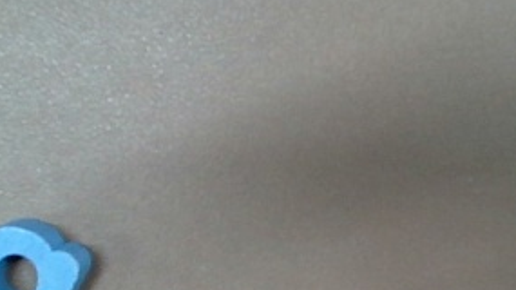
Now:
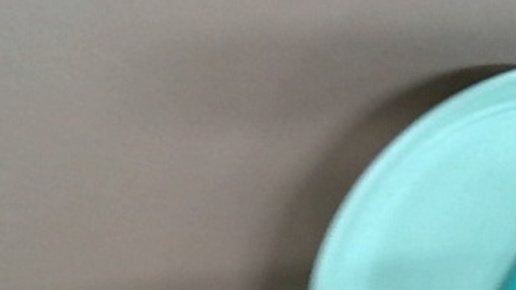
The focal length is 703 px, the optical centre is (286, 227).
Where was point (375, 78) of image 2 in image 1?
out of view
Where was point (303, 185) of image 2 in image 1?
out of view
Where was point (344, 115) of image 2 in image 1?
out of view
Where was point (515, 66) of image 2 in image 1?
out of view
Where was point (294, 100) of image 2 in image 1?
out of view
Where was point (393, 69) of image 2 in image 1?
out of view
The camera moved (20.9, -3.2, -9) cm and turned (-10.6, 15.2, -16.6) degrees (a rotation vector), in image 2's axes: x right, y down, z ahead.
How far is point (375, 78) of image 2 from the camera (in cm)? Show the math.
Same point in image 1: out of view, so can't triangulate
Depth ≈ 26.4 cm
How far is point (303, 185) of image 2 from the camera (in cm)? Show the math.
Same point in image 1: out of view, so can't triangulate
Depth ≈ 27.4 cm
